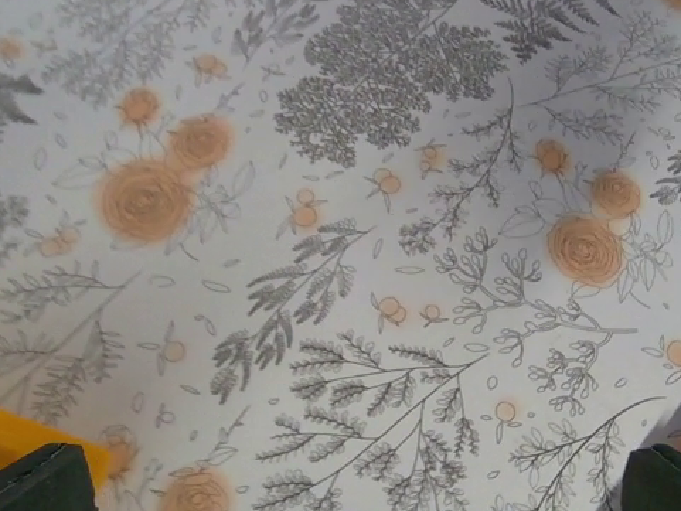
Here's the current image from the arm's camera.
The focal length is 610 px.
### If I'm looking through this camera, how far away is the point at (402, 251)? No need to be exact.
~30 centimeters

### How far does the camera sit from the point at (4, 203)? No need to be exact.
~29 centimeters

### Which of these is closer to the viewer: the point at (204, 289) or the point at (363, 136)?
the point at (204, 289)

